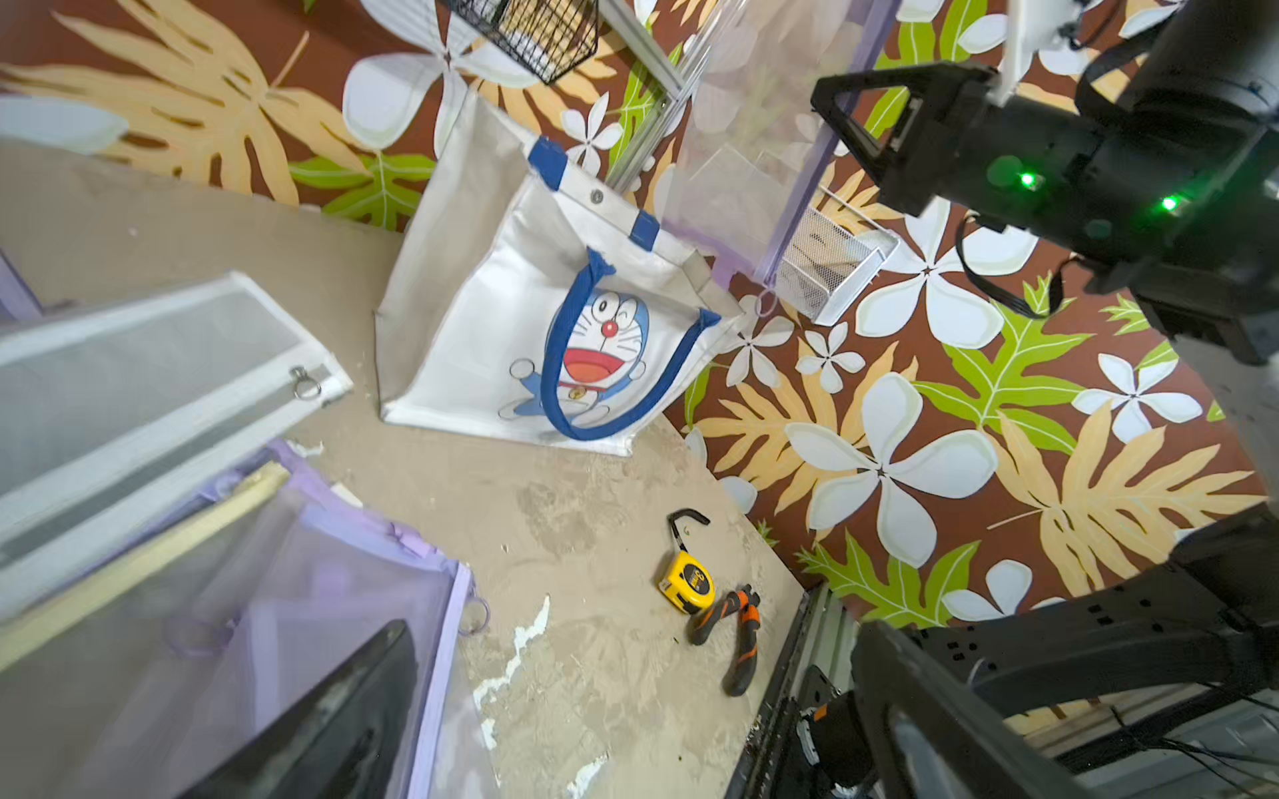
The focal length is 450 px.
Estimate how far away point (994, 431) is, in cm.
59.4
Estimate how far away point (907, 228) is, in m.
0.63
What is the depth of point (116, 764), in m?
0.18
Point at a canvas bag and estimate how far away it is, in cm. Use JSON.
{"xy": [485, 324], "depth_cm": 37.3}
